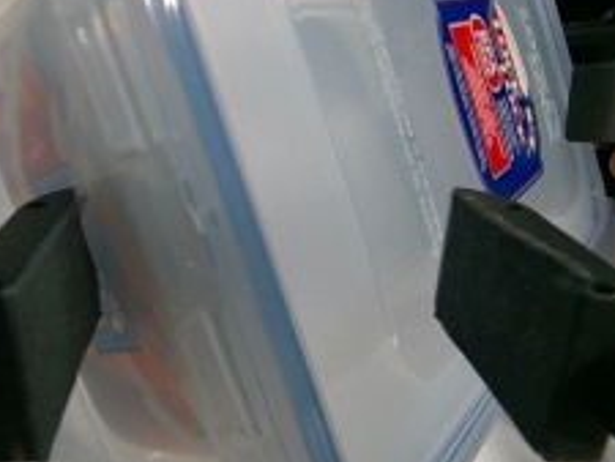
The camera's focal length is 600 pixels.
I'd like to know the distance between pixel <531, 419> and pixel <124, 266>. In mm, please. 63 millimeters
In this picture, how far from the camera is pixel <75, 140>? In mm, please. 87 millimeters
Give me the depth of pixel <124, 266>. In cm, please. 9.0 centimeters
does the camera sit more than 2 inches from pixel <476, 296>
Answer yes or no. yes
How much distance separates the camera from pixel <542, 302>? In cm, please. 8.4 centimeters
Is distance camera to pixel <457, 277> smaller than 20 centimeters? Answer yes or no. yes
